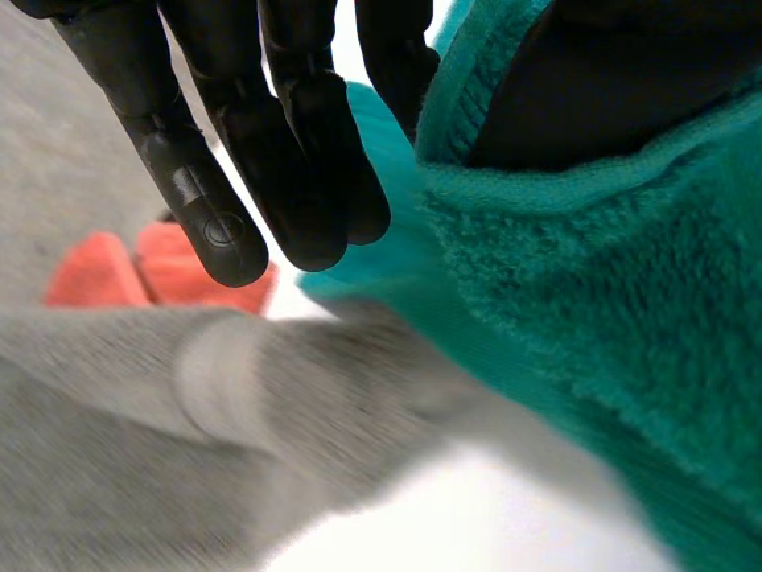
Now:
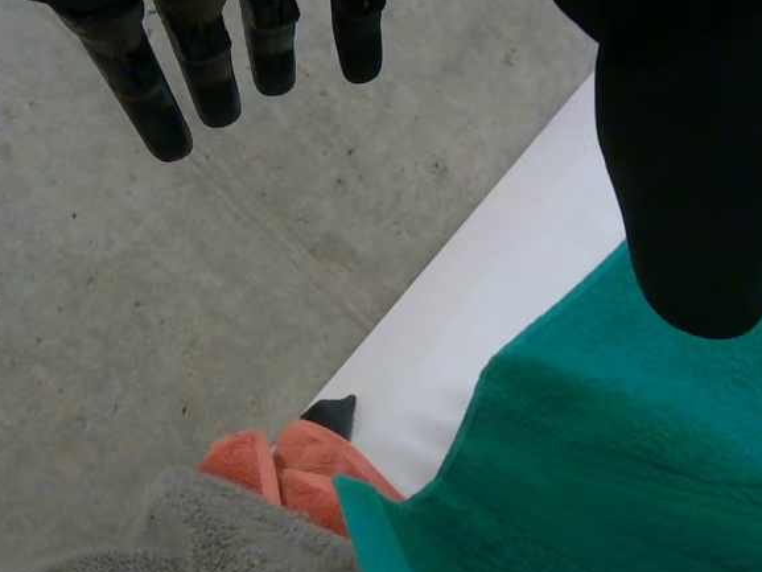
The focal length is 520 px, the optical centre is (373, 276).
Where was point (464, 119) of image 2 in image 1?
out of view
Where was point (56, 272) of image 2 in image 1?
out of view
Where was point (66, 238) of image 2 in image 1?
out of view
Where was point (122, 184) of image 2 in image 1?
out of view
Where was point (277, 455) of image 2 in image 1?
[137, 255]
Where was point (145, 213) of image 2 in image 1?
out of view
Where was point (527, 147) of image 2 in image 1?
out of view
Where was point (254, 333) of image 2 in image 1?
[93, 162]
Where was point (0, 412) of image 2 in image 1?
out of view
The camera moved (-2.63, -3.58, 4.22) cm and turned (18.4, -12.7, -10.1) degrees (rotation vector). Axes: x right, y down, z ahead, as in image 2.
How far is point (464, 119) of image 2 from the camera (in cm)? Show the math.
Match in image 1: out of view, so can't triangulate
Depth by eye ≈ 69.9 cm
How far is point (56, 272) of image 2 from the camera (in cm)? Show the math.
Match in image 1: out of view, so can't triangulate
Depth by eye ≈ 51.4 cm
